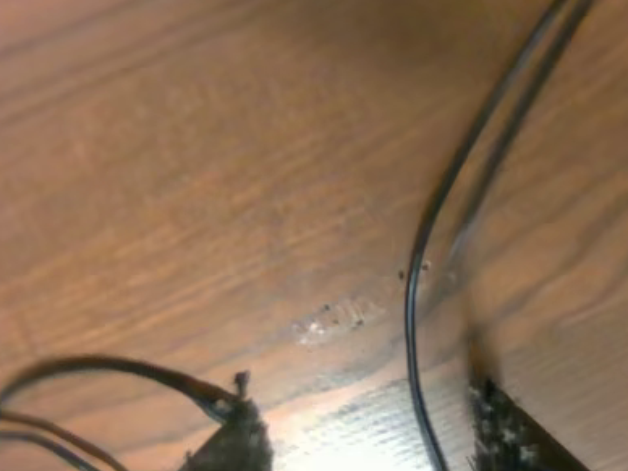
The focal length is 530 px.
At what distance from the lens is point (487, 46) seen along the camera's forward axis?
23.5 centimetres

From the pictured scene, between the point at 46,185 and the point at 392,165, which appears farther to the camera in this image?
the point at 46,185

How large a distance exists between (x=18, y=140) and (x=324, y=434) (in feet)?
0.69

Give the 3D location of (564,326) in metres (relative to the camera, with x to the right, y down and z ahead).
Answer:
(0.117, 0.042, 0.235)

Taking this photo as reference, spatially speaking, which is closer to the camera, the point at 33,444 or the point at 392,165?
the point at 392,165

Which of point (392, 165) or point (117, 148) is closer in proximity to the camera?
point (392, 165)

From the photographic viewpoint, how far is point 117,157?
26.5cm

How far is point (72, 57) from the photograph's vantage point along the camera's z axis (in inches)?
10.46

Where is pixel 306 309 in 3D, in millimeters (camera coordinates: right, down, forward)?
(-3, 36, 254)

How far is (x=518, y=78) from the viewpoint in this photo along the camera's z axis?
9.19 inches

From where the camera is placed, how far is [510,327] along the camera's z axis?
0.24 m

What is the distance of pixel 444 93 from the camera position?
0.24 meters

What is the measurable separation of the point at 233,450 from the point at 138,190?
0.20m

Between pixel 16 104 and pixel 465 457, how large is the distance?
27.9 centimetres

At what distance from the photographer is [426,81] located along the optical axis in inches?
9.45

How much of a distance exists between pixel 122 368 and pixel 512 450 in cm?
23.5

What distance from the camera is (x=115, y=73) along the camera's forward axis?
0.26 metres

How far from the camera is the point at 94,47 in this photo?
264mm

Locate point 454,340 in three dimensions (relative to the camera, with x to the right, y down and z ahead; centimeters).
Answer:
(6.7, 5.0, 24.4)

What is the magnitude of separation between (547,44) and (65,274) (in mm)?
255

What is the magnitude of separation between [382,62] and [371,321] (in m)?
0.12
